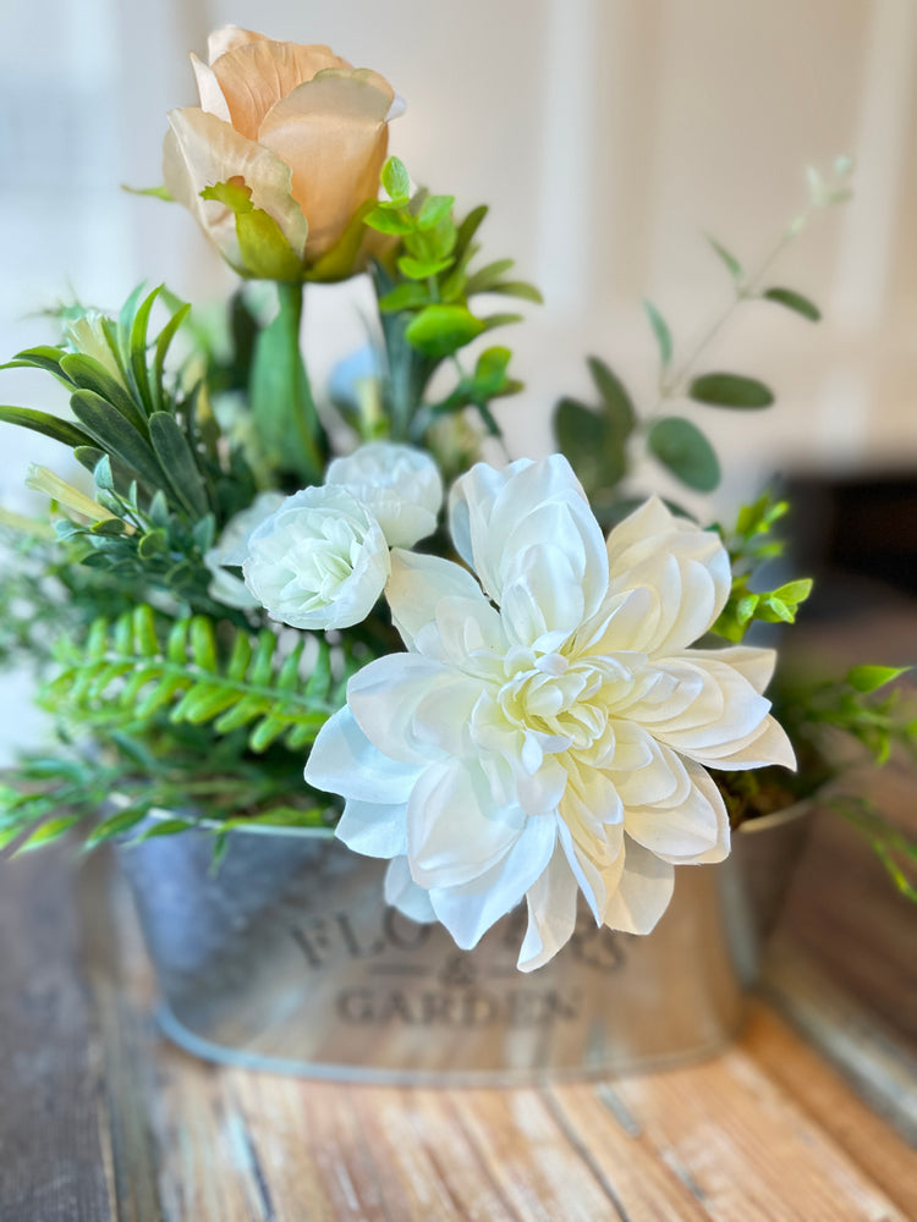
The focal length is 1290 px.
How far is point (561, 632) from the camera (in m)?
0.348
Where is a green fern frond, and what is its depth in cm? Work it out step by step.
Pixel: (196, 681)
Edge pixels: (61, 669), (342, 693)
Size in the image = √((342 − 61)² + (693 − 669)²) = 282 px
Real size ≈ 9.2 cm
Distance = focal length × real size / size in the image = 1290 × 9.2 / 282 = 42.1 cm
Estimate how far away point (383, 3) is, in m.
0.474
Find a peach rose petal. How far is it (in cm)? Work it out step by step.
Pixel: (331, 147)
Edge pixels: (317, 257), (341, 71)
Size in the image = √((341 − 317)² + (257 − 71)²) = 188 px
Real size ≈ 5.4 cm
Distance = focal length × real size / size in the image = 1290 × 5.4 / 188 = 37.1 cm
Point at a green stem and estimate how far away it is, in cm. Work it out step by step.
Pixel: (285, 394)
Edge pixels: (278, 284), (297, 474)
Size in the image = √((297 − 278)² + (474 − 284)²) = 191 px
Real size ≈ 6.7 cm
Distance = focal length × real size / size in the image = 1290 × 6.7 / 191 = 45.3 cm
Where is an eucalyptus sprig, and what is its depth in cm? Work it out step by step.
Pixel: (657, 427)
Edge pixels: (588, 493), (850, 163)
Size in the image = √((850 − 588)² + (493 − 163)²) = 421 px
Real size ≈ 15.4 cm
Distance = focal length × real size / size in the image = 1290 × 15.4 / 421 = 47.2 cm
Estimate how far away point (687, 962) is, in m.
0.481
